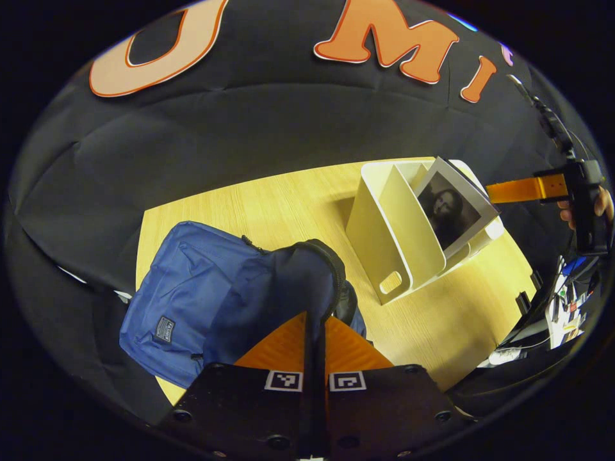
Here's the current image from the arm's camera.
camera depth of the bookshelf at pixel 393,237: 0.296 m
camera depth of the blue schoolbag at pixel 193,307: 0.278 m
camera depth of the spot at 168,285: 0.277 m
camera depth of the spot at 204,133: 0.357 m
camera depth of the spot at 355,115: 0.432 m
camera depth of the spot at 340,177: 0.609 m
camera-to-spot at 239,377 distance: 0.059 m
